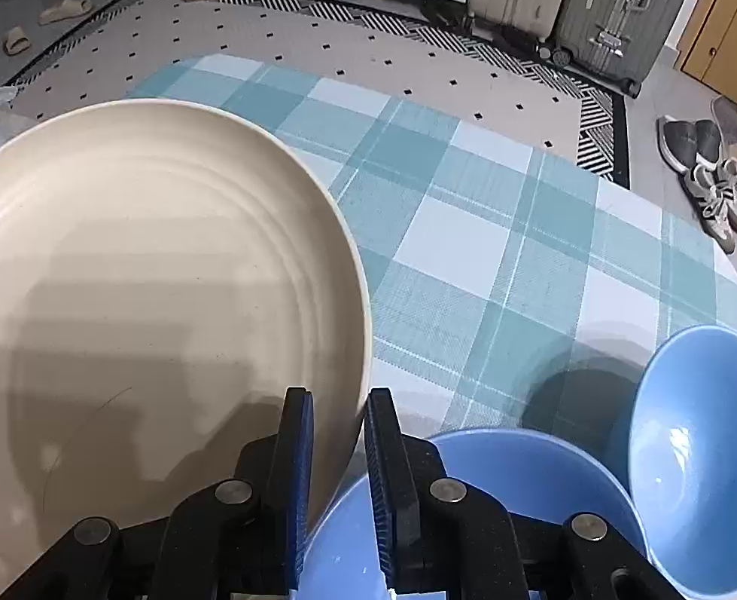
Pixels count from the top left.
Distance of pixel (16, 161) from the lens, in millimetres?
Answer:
Estimated at 148 mm.
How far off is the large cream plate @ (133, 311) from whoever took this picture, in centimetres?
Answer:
16.0 cm from the camera.
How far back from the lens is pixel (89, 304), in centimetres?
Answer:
Approximately 15.9 cm.
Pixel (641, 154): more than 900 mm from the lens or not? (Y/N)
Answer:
Y
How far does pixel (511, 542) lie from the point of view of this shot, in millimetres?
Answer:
Pixel (511, 542) sits about 65 mm away.
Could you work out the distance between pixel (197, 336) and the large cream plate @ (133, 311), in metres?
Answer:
Approximately 0.029 m.
